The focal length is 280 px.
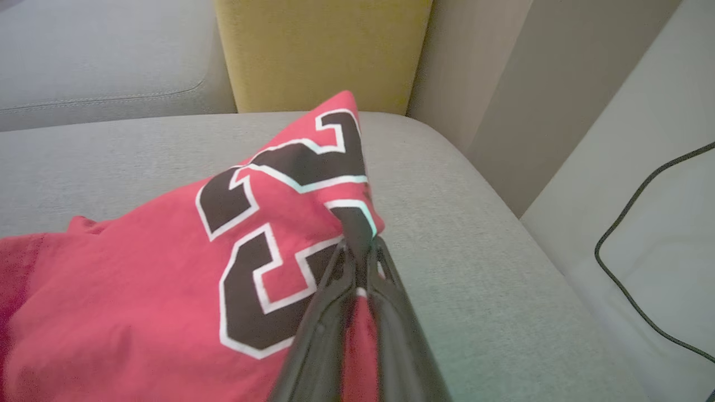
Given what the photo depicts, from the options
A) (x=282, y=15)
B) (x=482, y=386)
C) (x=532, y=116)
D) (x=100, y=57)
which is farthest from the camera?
(x=100, y=57)

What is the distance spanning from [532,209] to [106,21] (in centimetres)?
95.9

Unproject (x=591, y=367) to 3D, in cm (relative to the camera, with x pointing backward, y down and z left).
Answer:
(-16.1, 8.8, -14.3)

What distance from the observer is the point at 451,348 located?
0.544ft

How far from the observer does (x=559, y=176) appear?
496 mm

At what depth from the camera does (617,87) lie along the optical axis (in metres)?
0.381

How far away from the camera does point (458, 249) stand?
0.223 m

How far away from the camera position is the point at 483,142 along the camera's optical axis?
40.9 centimetres

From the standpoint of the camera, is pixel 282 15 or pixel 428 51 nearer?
pixel 282 15

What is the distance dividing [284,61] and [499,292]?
40.3 cm

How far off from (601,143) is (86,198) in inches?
25.54

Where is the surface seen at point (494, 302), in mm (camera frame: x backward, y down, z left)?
(-190, 55, -95)

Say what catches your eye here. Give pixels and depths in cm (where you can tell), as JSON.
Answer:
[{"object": "dark cable", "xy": [620, 218]}, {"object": "garment", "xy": [139, 290]}, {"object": "grey seat cushion", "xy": [475, 234], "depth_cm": 23.7}]

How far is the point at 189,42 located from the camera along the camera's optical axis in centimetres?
53.2

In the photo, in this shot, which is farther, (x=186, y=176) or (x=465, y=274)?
(x=186, y=176)

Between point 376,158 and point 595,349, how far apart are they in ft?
0.788

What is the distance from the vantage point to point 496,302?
19.0 centimetres

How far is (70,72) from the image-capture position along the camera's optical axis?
1.358 ft
